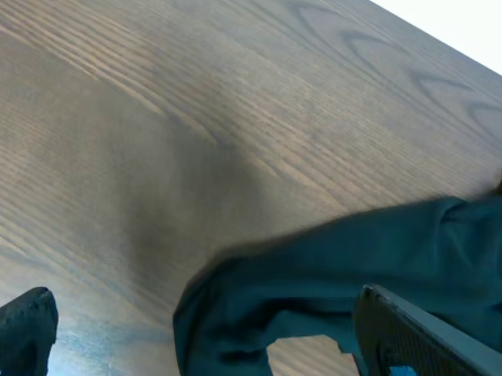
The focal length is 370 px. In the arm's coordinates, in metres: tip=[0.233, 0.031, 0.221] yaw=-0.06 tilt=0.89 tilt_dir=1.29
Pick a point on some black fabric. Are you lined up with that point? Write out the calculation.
Black fabric: at (464, 255)
Going straight down, the gripper lands at: (129, 323)
Gap right in the image: about 0.336 m
Gap up in the image: about 0.069 m
Image right, in the arm's axes = (cos(yaw), sin(yaw)) = (cos(-0.06), sin(-0.06)) = (0.998, -0.060)
Image up, in the arm's axes = (-sin(yaw), cos(yaw)) = (0.060, 0.998)
Move = gap right * image right + gap up * image up = 0.336 * (0.998, -0.060) + 0.069 * (0.060, 0.998) = (0.339, 0.049) m
New position = tip + move = (0.233, 0.031) + (0.339, 0.049) = (0.572, 0.080) m
Length of the move = sqrt(0.339^2 + 0.049^2) = 0.343 m
Lined up (within 0.02 m)? 0.343 >= 0.02, so no
